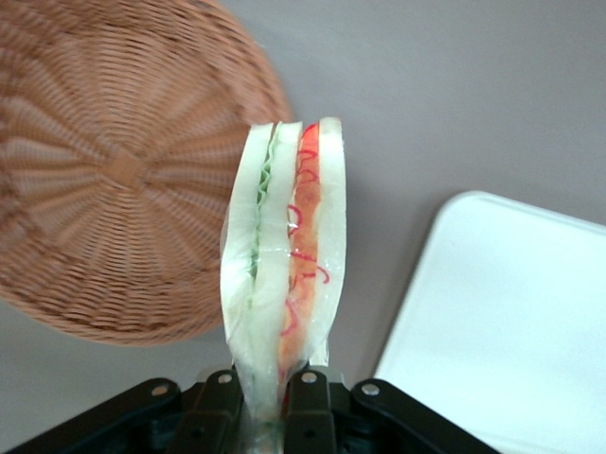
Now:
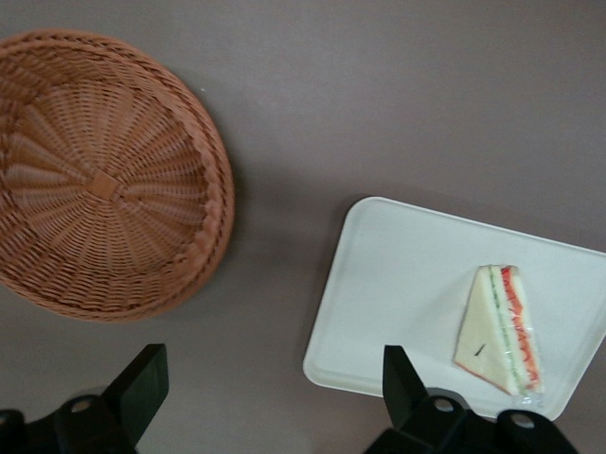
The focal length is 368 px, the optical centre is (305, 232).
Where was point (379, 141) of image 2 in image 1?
[485, 119]
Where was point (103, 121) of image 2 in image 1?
[128, 82]
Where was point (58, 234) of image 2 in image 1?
[65, 228]
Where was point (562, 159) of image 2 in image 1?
out of view
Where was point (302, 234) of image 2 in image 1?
[375, 238]
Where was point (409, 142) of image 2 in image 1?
[526, 121]
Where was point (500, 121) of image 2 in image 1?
out of view
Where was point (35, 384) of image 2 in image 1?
[32, 413]
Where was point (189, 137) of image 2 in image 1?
[238, 106]
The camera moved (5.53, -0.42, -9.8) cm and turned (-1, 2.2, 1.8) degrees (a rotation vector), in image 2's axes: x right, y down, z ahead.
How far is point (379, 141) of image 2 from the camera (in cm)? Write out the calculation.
Match in image 1: (485, 119)
Lens distortion: small
Without the rotation = (485, 119) rotated by (1, -2.2, -1.8) degrees = (465, 109)
Shift in x = 465 - 379 = 86 px
Pixels from centre = 465 - 305 = 160 px
Depth = (focal length * move right - pixels from centre * move ahead) / shift = (368 * 5.53 - 160 * (-9.8)) / 86 = (2035.04 - (-1568)) / 86 = 3603.04 / 86 = 41.9 cm
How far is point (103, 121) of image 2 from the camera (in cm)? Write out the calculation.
Match in image 1: (128, 82)
Lens distortion: small
Without the rotation = (128, 82) rotated by (1, -2.2, -1.8) degrees = (104, 77)
Shift in y = 77 - 121 = -44 px
Pixels from centre = 77 - 232 = -155 px
Depth = (focal length * move down - pixels from centre * move ahead) / shift = (368 * (-0.42) - (-155) * (-9.8)) / (-44) = (-154.56 - 1519) / (-44) = -1673.56 / (-44) = 38.0 cm
